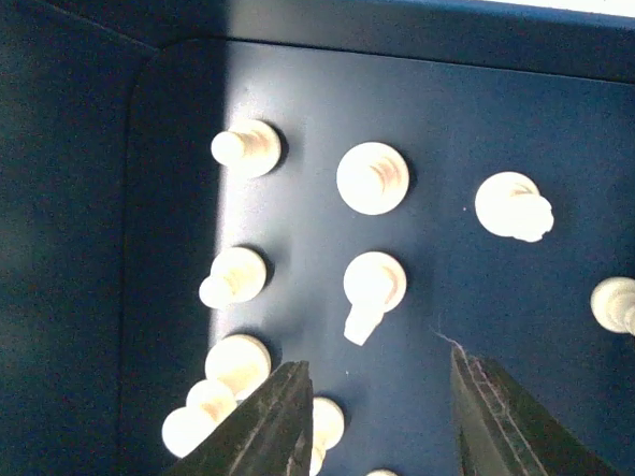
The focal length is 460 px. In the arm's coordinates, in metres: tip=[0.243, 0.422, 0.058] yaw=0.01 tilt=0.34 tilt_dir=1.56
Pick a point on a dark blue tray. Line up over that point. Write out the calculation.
Dark blue tray: pixel (106, 61)
Where the gripper would land: (392, 320)
Offset right in the picture ≈ -0.072 m
Offset up in the picture ≈ 0.073 m
Picture right, in the arm's axes = (cos(yaw), sin(yaw)) = (cos(0.01), sin(0.01)) = (1.000, 0.010)
Picture up, in the arm's axes = (-sin(yaw), cos(yaw)) = (-0.010, 1.000)
Move = offset right × picture right + offset up × picture up = -0.072 × (1.000, 0.010) + 0.073 × (-0.010, 1.000) = (-0.073, 0.072) m
New position = tip + move = (0.243, 0.422) + (-0.073, 0.072) = (0.170, 0.494) m
Distance to move = √((-0.073)² + 0.072²) = 0.103 m
Lined up already (within 0.02 m)? 0.103 ≥ 0.02, so no
